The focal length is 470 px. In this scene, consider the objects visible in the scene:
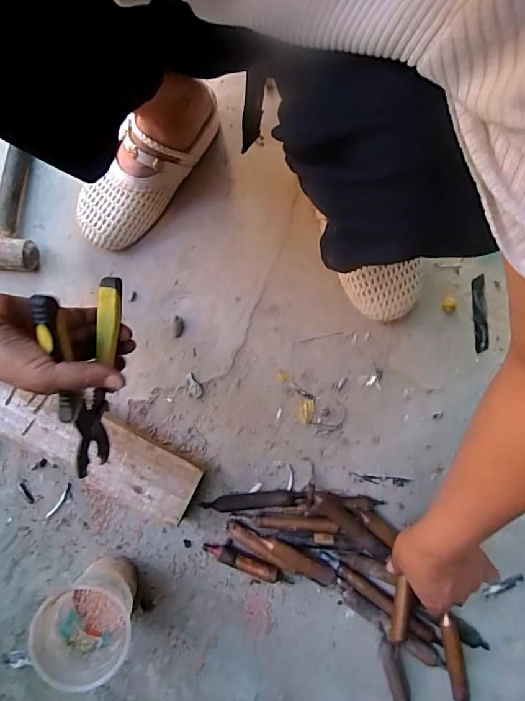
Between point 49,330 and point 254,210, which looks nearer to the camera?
point 49,330

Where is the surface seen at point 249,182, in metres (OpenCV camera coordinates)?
(-0.018, -0.228, 0.625)

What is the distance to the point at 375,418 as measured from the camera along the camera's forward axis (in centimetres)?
59.2

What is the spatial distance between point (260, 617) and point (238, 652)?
0.046 metres

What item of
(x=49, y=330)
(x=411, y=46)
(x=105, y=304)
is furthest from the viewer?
(x=105, y=304)

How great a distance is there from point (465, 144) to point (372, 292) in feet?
1.287

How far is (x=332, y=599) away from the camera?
1.836 ft

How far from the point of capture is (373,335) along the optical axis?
606mm

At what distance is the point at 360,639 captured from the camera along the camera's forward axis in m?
0.552

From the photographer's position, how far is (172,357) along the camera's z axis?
594 millimetres

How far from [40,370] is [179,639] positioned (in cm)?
39.2

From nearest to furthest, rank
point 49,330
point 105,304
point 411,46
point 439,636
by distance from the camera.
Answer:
point 411,46
point 49,330
point 105,304
point 439,636

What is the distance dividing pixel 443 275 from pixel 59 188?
0.532m

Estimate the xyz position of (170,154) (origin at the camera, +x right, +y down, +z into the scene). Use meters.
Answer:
(-0.114, -0.243, 0.570)

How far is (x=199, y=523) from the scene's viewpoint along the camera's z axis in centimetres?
56.9

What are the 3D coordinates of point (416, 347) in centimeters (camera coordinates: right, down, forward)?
(19.7, -0.5, 60.5)

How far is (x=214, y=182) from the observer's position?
0.634 metres

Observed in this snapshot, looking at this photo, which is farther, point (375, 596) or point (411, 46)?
point (375, 596)

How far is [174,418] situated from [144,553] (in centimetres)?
16.2

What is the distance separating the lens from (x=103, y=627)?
49.7 cm

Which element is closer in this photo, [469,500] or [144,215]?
[469,500]

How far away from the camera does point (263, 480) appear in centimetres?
57.8

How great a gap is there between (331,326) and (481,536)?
29.8cm
